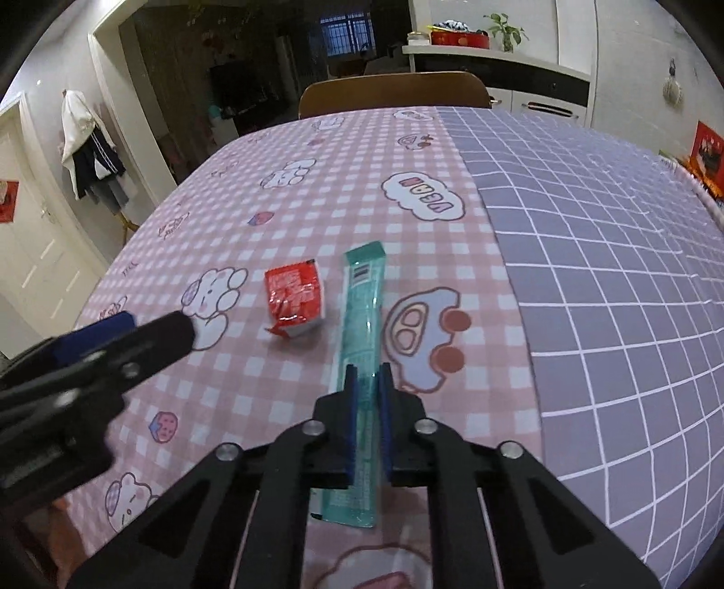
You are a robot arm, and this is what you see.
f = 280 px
sensor-to-spot at (437,351) distance:
13.8 cm
camera-to-spot at (342,480) distance:
6.6 cm
the spot at (365,377) depth:
12.5 cm
the spot at (373,460) → the spot at (445,315) length:
8.7 cm
straight-line distance the spot at (437,351) to the spot at (342,480):
8.8 cm
estimated depth of the spot at (468,299):
15.5 cm
